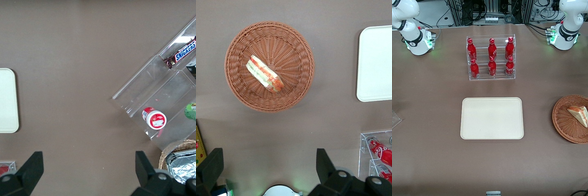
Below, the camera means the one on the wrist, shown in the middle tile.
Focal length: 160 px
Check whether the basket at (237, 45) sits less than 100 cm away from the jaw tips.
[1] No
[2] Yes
2
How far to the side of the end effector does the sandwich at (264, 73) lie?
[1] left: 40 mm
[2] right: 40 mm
1
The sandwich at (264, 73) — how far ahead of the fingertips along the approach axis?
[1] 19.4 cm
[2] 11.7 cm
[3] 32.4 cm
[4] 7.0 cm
3
